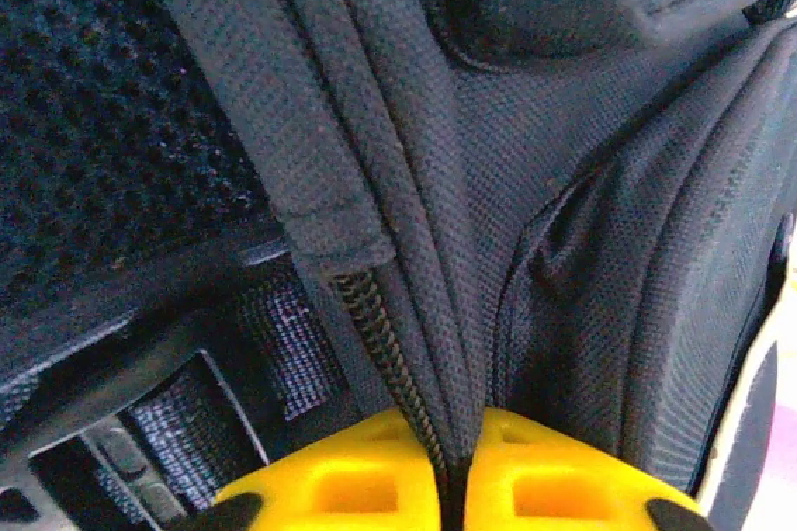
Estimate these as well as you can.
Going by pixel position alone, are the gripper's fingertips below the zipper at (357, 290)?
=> yes
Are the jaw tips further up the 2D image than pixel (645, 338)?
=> no
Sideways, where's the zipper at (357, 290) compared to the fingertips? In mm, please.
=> 12 left
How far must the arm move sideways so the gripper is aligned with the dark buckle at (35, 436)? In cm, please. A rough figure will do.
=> 6 left
